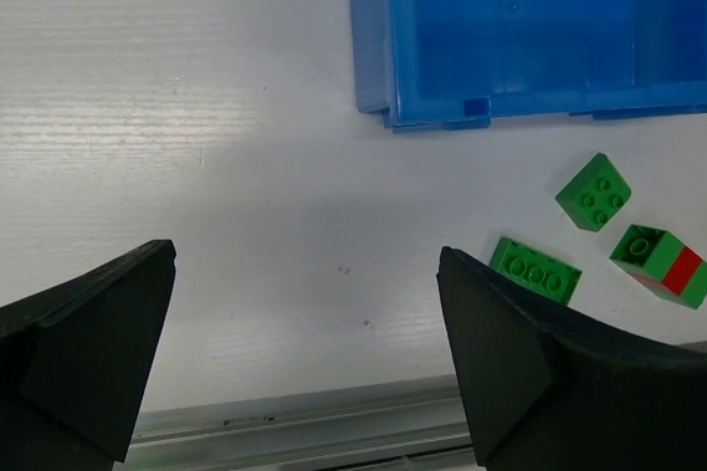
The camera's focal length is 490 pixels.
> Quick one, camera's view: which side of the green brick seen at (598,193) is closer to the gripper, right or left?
left
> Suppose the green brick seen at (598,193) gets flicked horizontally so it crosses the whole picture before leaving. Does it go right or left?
left
